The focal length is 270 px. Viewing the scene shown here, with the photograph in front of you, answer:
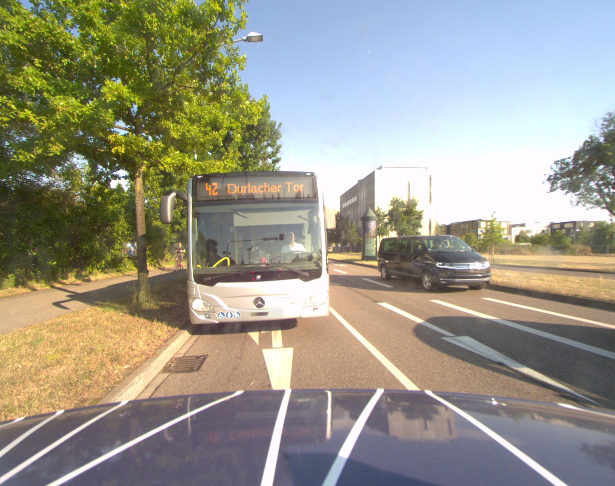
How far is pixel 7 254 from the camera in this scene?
7814 millimetres

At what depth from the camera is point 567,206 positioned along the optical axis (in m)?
22.2

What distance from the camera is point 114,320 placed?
554 cm

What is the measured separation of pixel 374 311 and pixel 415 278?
355cm

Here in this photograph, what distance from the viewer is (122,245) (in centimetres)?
1407

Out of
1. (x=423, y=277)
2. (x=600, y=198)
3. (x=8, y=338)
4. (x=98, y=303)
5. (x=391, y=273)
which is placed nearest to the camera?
(x=8, y=338)

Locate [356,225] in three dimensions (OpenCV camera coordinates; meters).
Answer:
(13.74, -4.99, 79.10)

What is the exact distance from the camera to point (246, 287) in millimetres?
4431

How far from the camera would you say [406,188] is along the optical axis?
80.2 m

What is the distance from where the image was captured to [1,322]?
17.2ft

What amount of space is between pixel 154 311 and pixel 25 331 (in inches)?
88.6

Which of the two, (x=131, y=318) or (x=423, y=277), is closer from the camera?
(x=131, y=318)

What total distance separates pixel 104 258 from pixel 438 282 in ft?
45.7

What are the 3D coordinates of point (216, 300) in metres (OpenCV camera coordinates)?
(-1.52, 0.95, 4.39)

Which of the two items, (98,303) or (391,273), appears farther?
(391,273)

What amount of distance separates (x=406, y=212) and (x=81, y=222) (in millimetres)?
47613

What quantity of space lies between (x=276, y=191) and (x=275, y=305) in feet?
6.42

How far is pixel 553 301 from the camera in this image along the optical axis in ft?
25.2

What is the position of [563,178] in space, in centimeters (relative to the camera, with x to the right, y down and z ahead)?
(1919, -480, 2223)

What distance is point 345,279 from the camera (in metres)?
14.2

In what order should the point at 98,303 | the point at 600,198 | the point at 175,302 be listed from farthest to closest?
the point at 600,198
the point at 98,303
the point at 175,302

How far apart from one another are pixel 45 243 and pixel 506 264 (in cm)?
3374

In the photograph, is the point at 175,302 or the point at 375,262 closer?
the point at 175,302
